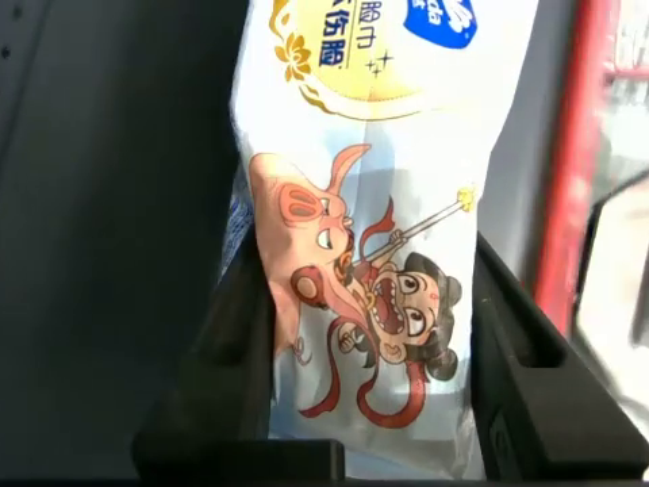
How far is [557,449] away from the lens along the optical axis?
0.062 meters

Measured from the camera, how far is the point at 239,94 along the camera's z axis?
94 mm

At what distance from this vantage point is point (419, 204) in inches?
3.29

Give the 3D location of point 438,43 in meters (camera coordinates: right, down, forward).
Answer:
(0.023, -0.039, 0.087)

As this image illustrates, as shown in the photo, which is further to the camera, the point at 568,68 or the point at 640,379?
the point at 640,379

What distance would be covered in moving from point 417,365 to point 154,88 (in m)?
0.223

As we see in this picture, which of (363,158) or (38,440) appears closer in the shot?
(363,158)

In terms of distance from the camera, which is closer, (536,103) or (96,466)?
(536,103)

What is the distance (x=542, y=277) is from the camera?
0.589 ft

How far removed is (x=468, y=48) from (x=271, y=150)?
4.4 centimetres

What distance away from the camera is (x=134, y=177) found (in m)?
0.240

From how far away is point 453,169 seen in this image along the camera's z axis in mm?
85

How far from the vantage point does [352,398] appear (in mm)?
85

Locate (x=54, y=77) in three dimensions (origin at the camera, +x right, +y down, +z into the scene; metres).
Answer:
(-0.157, -0.097, 0.261)

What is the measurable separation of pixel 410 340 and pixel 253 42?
0.229 feet

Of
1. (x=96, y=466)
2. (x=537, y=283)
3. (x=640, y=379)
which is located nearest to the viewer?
(x=537, y=283)

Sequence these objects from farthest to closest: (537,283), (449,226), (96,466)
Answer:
(96,466) → (537,283) → (449,226)

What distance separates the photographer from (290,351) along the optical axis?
0.089 m

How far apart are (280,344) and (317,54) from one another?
6.0 cm

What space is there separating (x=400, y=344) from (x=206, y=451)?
1.53 inches

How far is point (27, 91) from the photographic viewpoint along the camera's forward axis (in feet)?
0.848

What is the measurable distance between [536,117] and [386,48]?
4.79 inches

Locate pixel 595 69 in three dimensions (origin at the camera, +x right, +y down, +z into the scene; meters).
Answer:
(0.118, -0.075, 0.189)
